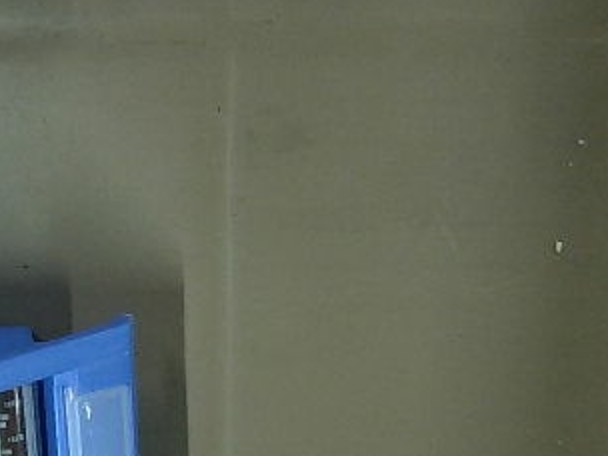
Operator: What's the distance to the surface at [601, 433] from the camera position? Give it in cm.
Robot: ~48.1 cm
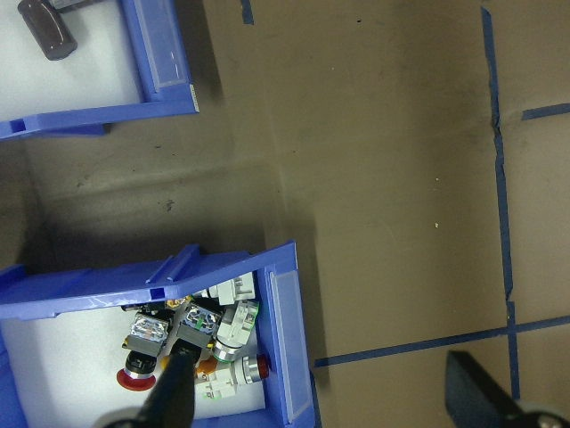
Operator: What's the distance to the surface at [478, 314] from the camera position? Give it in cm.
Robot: ~46.7 cm
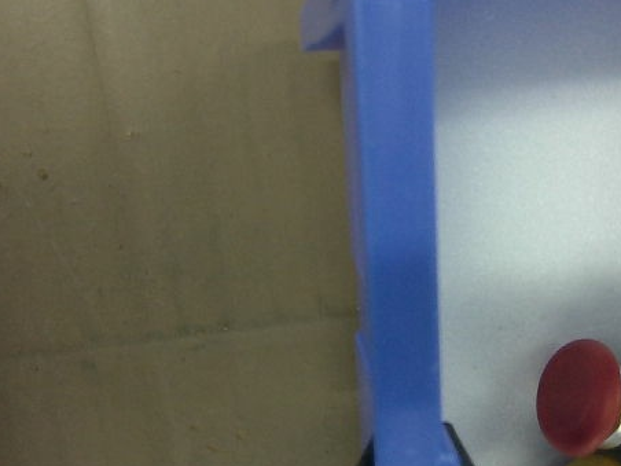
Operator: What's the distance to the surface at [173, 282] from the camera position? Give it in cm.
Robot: ~27.6 cm
